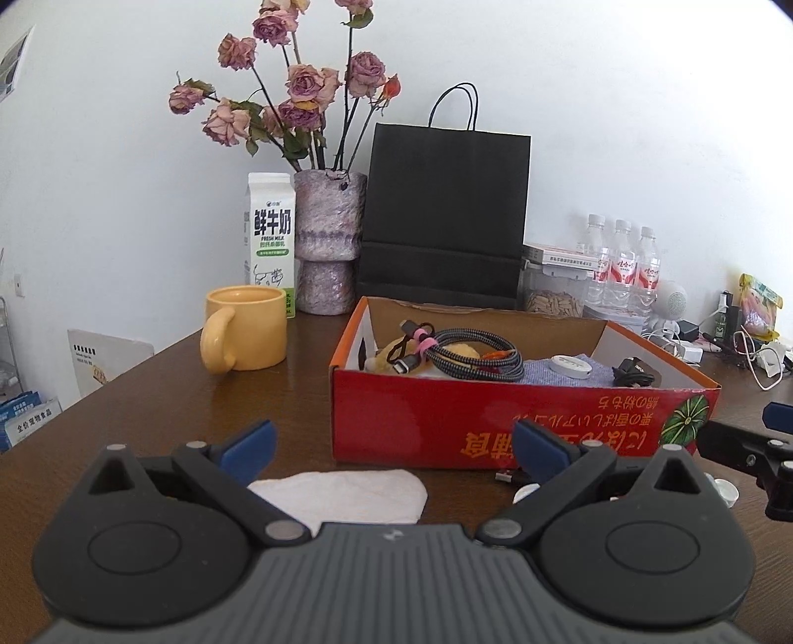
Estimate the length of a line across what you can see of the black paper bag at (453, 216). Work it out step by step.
Real size ≈ 25.3 cm
Edge pixels: (364, 210), (525, 221)
Apparent size = √((525 − 364)² + (221 − 210)²) = 161 px
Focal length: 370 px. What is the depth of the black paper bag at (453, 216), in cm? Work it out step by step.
Depth = focal length × real size / apparent size = 370 × 25.3 / 161 = 58.1 cm
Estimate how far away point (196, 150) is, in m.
0.663
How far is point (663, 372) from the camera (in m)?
0.312
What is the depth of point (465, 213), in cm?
54.8
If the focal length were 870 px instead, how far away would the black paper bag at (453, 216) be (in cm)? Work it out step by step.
Depth = focal length × real size / apparent size = 870 × 25.3 / 161 = 136.7 cm
